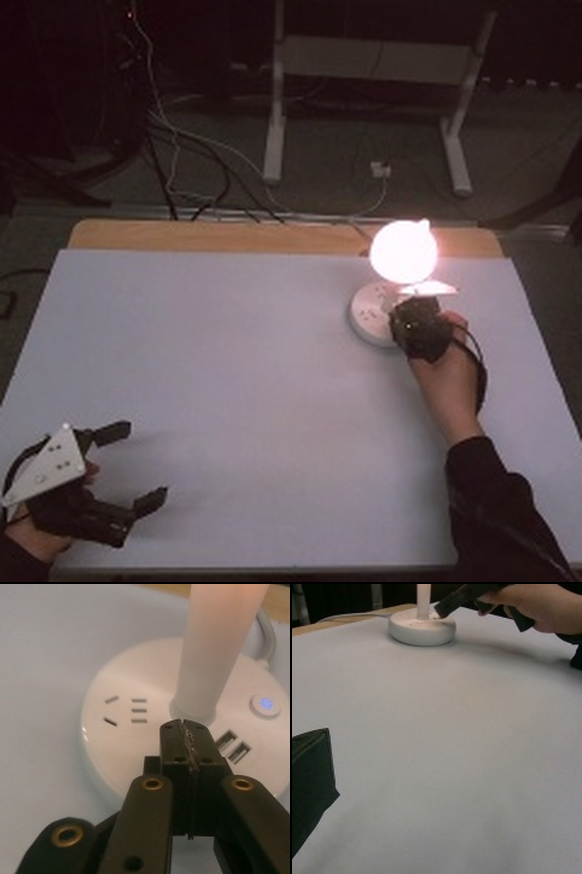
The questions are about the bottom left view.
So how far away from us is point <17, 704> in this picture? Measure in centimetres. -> Roughly 17 cm.
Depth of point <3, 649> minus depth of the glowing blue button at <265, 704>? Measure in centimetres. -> It's 6 cm farther away.
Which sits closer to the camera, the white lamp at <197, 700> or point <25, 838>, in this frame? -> I'd say the white lamp at <197, 700>.
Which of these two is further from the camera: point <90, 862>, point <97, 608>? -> Point <97, 608> is deeper.
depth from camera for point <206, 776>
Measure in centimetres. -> Around 8 cm.
